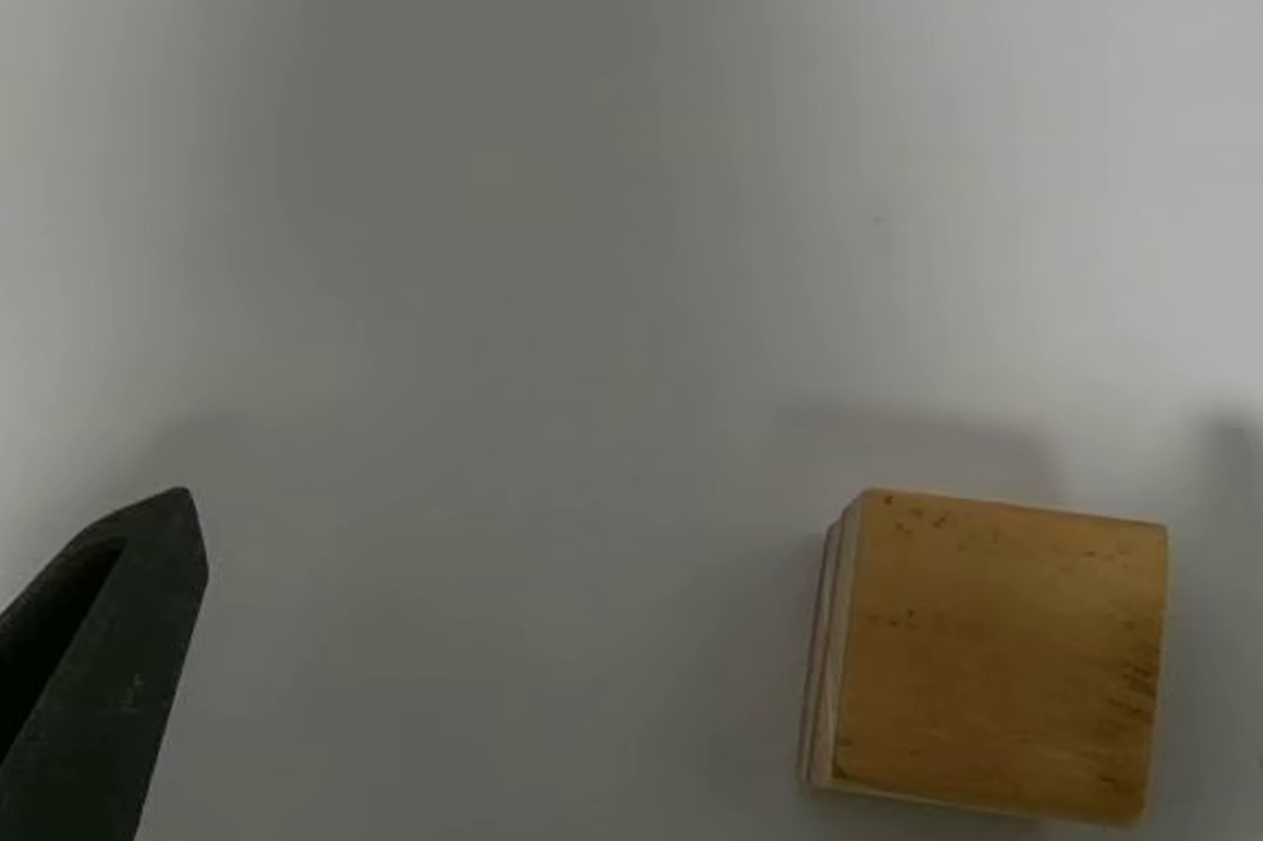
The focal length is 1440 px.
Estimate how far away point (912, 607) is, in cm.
12.5
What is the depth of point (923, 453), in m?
0.16
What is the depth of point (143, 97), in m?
0.16
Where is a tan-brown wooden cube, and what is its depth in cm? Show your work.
Pixel: (989, 659)
Opposite edges: (968, 812), (1006, 504)
Span in the image = √((1006 - 968)² + (812 - 504)²) = 310 px
Physical span ≈ 2.7 cm
Distance = focal length · physical span / span in the image = 1440 · 2.7 / 310 = 12.5 cm
